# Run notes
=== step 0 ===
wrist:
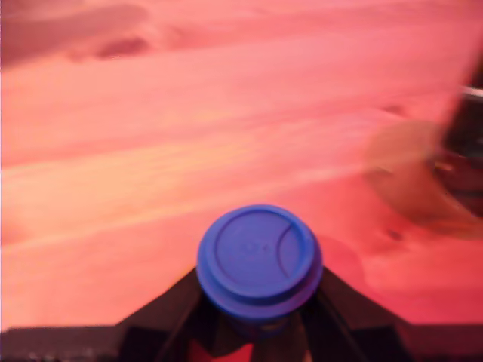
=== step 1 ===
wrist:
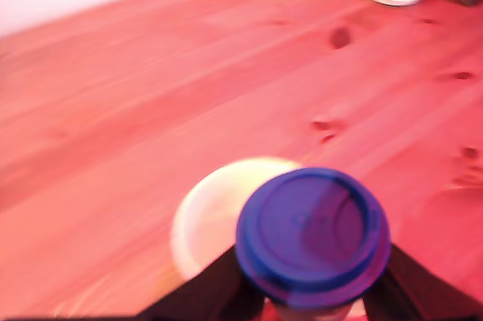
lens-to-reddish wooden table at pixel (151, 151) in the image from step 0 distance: 0.176 m
